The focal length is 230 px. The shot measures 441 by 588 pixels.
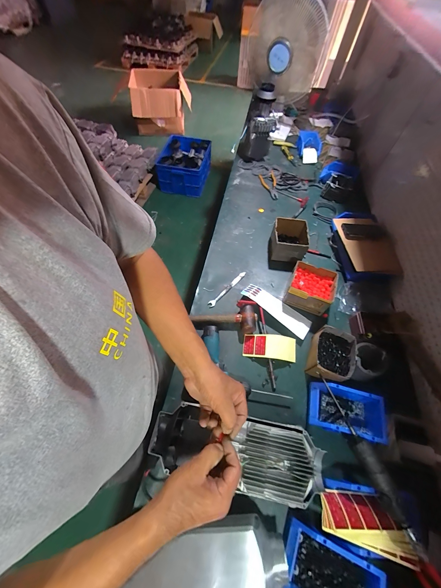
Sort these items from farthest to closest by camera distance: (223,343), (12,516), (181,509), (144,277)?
1. (223,343)
2. (144,277)
3. (181,509)
4. (12,516)

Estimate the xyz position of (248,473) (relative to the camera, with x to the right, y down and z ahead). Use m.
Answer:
(0.054, 0.349, 0.441)

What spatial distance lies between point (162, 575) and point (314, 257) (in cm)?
102.3

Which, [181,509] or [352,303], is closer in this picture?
[181,509]

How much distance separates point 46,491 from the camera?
0.579ft

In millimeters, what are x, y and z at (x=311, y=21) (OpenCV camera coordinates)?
(404, -1206, 1002)

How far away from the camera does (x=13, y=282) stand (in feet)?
0.483

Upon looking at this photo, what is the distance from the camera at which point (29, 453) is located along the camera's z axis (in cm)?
16.0

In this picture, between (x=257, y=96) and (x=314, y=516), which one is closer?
(x=314, y=516)

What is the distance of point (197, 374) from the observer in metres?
0.378

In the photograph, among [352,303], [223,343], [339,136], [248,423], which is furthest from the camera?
[339,136]

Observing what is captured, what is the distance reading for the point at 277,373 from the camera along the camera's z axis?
2.353 ft

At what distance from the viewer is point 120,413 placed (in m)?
0.293

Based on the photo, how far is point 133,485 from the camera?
654mm

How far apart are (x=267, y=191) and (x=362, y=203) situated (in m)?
0.466

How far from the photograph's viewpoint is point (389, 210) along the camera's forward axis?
125.0 centimetres

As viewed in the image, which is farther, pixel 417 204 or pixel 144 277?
pixel 417 204

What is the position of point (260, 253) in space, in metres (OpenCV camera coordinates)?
(0.170, -0.174, 0.972)

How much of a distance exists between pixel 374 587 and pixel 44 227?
0.855 m

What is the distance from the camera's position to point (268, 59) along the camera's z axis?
1.202 meters

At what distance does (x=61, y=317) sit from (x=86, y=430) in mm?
115

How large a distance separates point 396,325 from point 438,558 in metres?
0.552

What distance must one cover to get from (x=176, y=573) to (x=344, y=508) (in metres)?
0.374
